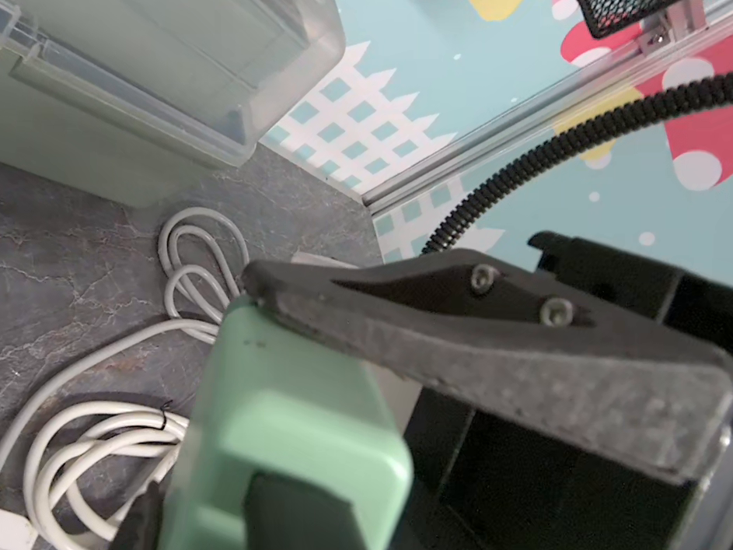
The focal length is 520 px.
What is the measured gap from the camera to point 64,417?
0.278 meters

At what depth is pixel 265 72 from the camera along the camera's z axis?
1.048ft

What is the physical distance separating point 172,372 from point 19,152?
0.599 ft

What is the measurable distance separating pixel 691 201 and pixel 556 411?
2.224 feet

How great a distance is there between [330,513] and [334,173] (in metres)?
0.770

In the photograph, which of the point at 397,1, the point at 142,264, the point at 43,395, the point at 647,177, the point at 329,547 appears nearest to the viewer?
the point at 329,547

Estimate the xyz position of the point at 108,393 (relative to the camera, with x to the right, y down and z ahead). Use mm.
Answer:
(-171, 74, 321)

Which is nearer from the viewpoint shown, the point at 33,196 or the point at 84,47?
the point at 84,47

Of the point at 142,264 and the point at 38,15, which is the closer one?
the point at 38,15

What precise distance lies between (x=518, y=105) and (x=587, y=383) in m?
0.747

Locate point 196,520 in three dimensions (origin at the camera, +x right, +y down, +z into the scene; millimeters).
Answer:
(-23, 31, 69)

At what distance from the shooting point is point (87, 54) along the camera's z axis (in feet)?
0.802

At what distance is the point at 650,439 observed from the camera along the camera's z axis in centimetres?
10.1

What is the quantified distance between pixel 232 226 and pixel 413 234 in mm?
429

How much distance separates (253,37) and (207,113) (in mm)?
54

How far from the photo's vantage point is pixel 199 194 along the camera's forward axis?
18.84 inches

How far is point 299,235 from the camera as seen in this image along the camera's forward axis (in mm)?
624

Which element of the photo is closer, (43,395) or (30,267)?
(43,395)

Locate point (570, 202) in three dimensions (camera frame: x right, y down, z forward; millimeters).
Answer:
(251, -91, 752)

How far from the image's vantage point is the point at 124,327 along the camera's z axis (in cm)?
35.1

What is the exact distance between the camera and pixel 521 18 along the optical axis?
64.1 centimetres

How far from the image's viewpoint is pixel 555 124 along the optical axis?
77.7cm

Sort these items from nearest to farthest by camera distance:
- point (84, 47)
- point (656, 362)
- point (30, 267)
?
point (656, 362) → point (84, 47) → point (30, 267)
